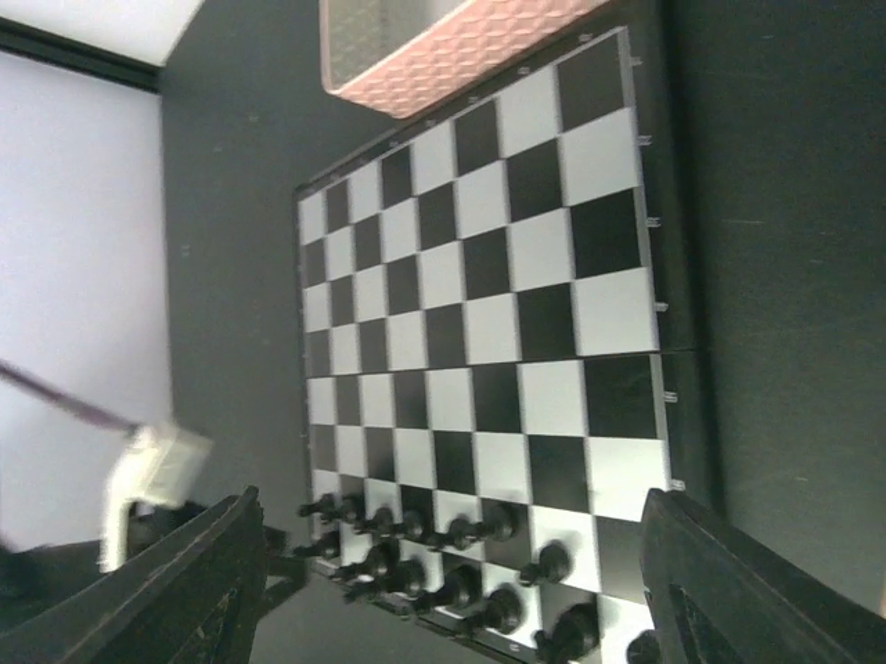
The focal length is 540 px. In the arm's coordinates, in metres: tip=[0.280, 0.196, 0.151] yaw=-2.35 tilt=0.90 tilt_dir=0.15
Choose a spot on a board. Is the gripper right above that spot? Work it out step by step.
Board: pixel (485, 277)
Spot straight below the gripper: (733, 434)
Gap right in the image ≈ -0.104 m
Gap up in the image ≈ 0.067 m
Image right, in the arm's axes = (cos(yaw), sin(yaw)) = (cos(-2.35), sin(-2.35)) = (-0.703, -0.711)
Image up, in the arm's axes = (-sin(yaw), cos(yaw)) = (0.711, -0.703)
Move = gap right × image right + gap up × image up = -0.104 × (-0.703, -0.711) + 0.067 × (0.711, -0.703) = (0.121, 0.027) m
Target = tip + move = (0.280, 0.196) + (0.121, 0.027) = (0.401, 0.223) m
Length of the move = √(0.121² + 0.027²) = 0.124 m
Lined up (within 0.02 m)? 0.124 ≥ 0.02, so no
